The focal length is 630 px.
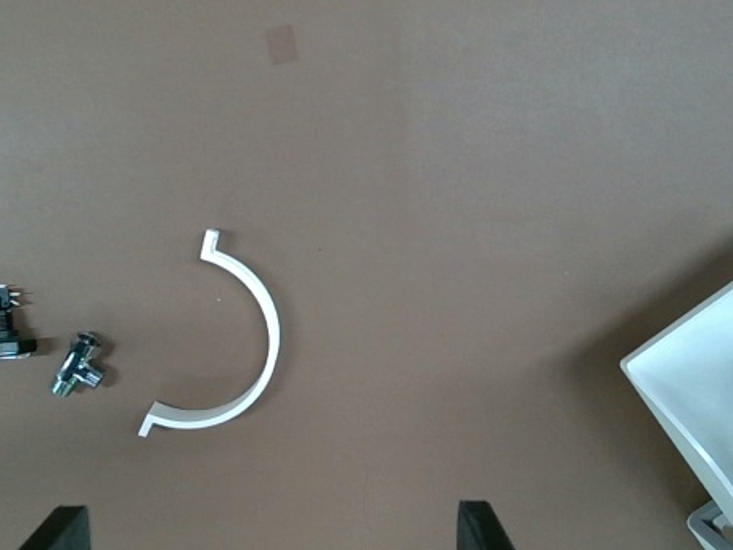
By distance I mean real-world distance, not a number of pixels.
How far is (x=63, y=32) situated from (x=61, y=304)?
23.4cm

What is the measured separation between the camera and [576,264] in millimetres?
564

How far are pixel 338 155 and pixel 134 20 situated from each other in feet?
0.676

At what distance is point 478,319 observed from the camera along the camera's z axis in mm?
565

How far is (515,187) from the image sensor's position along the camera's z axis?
55.1 cm

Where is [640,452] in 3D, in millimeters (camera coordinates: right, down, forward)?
(252, 164, 593)

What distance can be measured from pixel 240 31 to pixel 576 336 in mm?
396

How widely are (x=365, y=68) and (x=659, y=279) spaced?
318 mm

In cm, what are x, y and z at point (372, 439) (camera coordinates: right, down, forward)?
(0.4, 15.1, 57.3)

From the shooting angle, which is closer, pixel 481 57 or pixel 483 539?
pixel 483 539

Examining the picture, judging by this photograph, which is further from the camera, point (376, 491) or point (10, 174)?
point (376, 491)

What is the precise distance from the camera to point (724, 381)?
535mm

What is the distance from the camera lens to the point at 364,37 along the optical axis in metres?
0.526

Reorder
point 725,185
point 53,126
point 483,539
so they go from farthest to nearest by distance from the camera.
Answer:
point 725,185, point 53,126, point 483,539

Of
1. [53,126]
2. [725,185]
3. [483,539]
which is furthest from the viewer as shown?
[725,185]

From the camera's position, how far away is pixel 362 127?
53.6cm

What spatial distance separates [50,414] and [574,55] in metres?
0.561

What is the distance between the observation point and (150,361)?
55.0cm

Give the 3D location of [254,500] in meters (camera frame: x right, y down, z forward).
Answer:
(-0.105, 0.212, 0.574)

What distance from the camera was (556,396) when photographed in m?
0.579

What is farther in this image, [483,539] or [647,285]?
[647,285]

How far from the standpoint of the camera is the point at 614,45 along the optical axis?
0.541 m

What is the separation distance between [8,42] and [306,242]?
30.5cm
